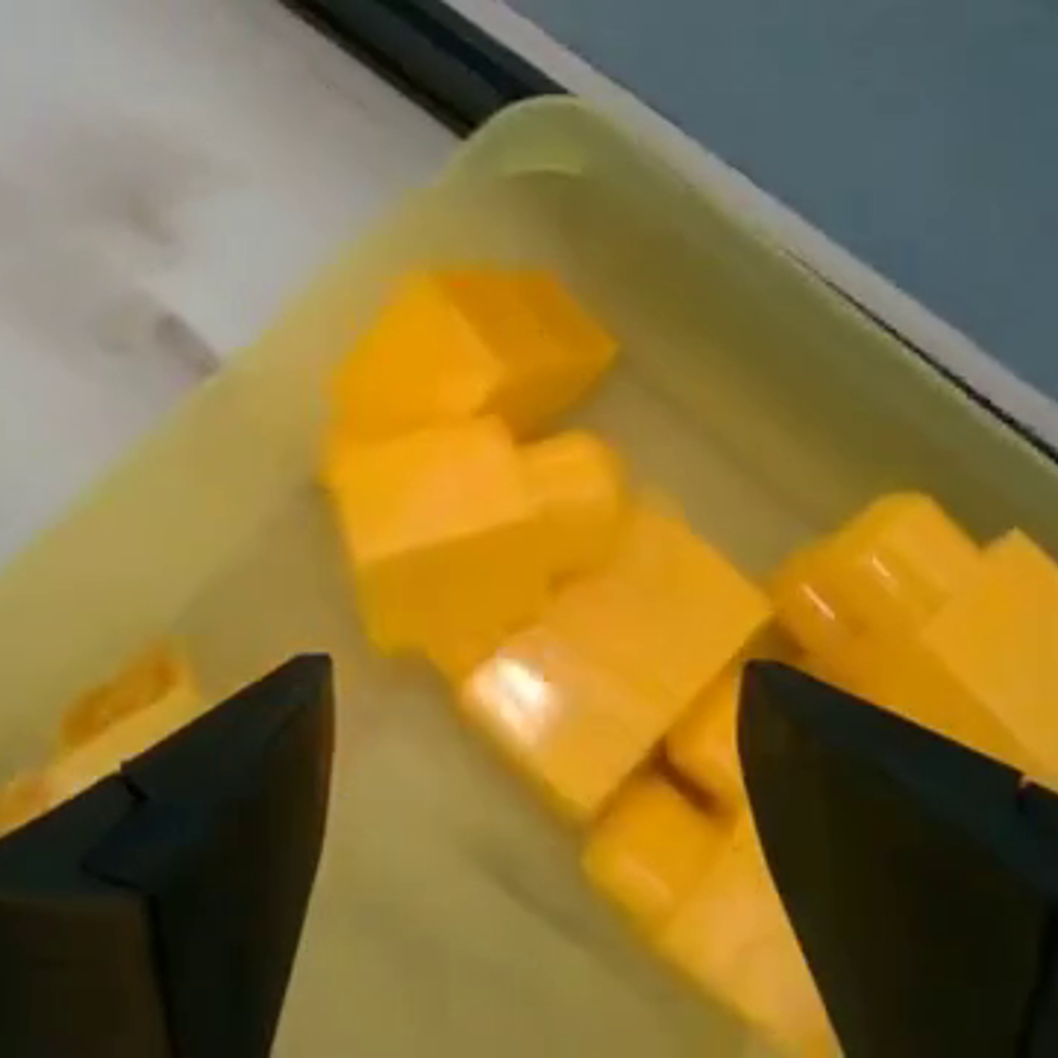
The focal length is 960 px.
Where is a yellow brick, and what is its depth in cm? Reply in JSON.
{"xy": [656, 839], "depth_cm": 20.0}
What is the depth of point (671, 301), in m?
0.232
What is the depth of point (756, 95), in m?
0.289
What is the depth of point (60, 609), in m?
0.235
